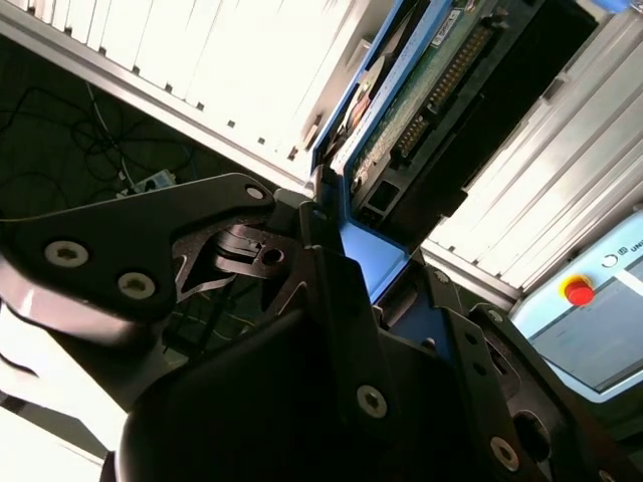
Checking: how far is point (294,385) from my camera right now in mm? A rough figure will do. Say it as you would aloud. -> seventy-one millimetres
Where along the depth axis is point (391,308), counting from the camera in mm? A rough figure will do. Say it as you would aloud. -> one hundred thirty-one millimetres
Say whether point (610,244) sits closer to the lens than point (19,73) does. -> yes
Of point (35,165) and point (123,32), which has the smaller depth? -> point (123,32)
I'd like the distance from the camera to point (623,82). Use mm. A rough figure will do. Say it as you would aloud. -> four hundred six millimetres
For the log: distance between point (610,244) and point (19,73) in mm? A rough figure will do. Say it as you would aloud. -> one thousand six hundred one millimetres
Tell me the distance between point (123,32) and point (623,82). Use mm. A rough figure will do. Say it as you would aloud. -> five hundred twenty-seven millimetres
